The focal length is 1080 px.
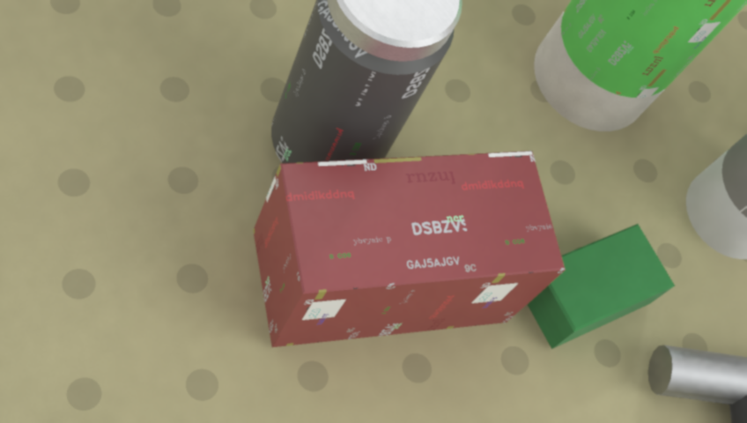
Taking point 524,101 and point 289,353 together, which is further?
point 524,101

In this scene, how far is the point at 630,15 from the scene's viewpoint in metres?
0.569

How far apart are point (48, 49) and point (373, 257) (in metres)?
0.224

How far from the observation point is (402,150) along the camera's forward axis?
613 mm

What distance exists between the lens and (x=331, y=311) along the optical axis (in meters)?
0.507

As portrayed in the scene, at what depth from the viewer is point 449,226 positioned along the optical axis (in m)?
0.510

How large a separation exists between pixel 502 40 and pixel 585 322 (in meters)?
0.197

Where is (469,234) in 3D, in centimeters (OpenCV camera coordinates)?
(4.5, 1.1, 51.0)

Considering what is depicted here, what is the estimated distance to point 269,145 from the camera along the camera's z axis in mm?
592

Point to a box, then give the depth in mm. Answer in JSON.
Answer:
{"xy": [403, 245], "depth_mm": 499}

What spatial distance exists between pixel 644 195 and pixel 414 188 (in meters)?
0.194

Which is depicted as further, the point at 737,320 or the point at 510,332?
the point at 737,320

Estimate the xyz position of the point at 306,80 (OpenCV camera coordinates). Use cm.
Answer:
(-3.2, -6.3, 51.7)

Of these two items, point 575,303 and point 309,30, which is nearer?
point 309,30

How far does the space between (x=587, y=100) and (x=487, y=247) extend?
16.3cm

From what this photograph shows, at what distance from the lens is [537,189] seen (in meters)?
0.532

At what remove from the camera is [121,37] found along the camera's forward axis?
23.47 inches

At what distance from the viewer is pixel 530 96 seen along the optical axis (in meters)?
0.654
